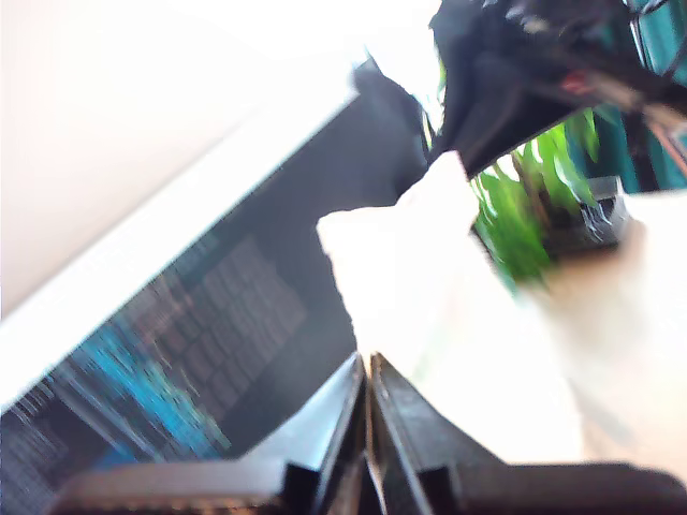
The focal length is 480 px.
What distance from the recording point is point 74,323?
36.0 cm

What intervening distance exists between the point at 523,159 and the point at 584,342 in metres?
0.276

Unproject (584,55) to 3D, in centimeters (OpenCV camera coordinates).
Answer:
(9.6, -8.6, 20.1)

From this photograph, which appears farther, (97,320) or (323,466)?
(97,320)

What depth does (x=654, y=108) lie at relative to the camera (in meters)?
0.188

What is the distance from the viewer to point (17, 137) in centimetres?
37.0

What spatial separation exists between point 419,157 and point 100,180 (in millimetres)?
334

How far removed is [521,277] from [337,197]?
1.345 feet

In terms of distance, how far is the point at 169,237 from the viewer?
39.9 cm

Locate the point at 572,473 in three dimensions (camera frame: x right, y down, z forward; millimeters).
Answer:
(25, 24, 55)

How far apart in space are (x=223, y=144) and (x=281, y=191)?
68 millimetres

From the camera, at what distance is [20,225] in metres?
0.367

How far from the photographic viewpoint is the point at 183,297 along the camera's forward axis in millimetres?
398

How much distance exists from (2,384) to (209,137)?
0.843 ft

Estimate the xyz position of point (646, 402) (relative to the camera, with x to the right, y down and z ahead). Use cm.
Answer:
(31.3, 14.8, 51.7)

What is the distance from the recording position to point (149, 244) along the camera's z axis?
39.4cm

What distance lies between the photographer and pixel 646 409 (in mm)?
511

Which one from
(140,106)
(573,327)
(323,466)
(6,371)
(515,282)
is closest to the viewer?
(323,466)

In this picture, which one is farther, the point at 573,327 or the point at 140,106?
the point at 573,327

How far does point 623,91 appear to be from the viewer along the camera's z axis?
0.194m

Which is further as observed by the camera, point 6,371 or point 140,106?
point 140,106

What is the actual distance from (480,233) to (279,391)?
18.09 inches

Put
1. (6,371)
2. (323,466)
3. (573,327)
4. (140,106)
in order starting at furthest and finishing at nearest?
(573,327)
(140,106)
(6,371)
(323,466)
